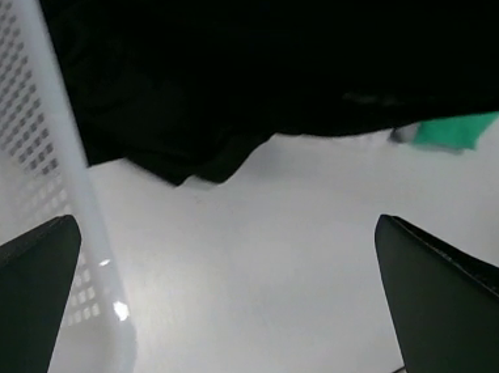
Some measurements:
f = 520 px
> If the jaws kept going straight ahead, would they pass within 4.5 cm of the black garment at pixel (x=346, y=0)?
no
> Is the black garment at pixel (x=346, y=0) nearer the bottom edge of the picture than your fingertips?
no
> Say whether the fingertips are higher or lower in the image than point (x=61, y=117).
lower
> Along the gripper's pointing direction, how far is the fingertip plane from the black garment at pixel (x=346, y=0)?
221 mm
